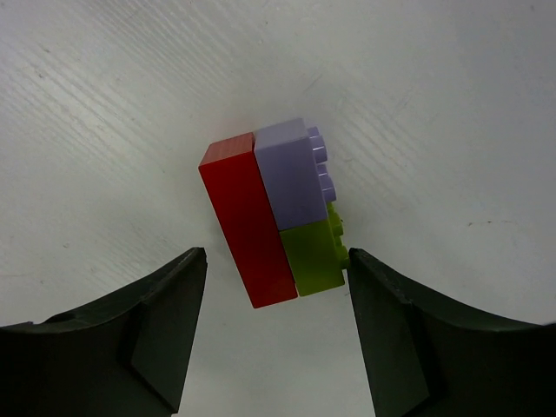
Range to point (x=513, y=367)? 4.7 centimetres.
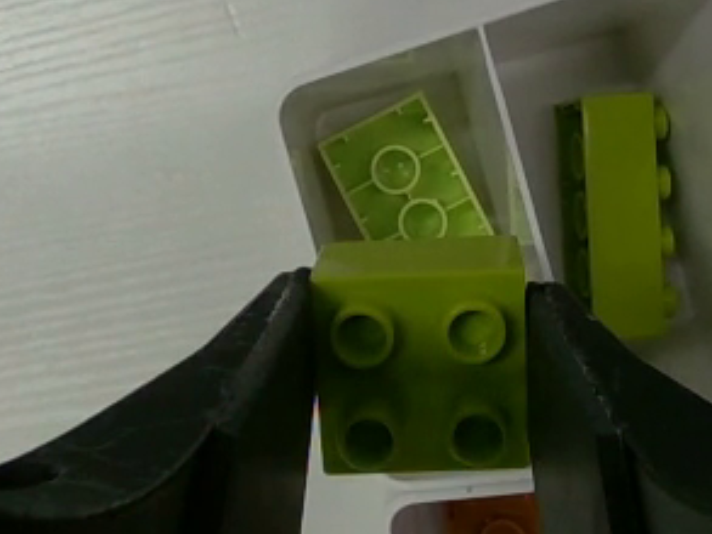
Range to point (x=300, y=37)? 27.6 centimetres.
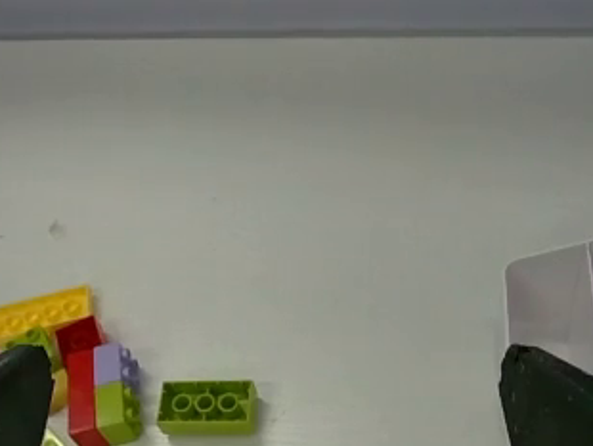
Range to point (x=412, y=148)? 64.0 centimetres.
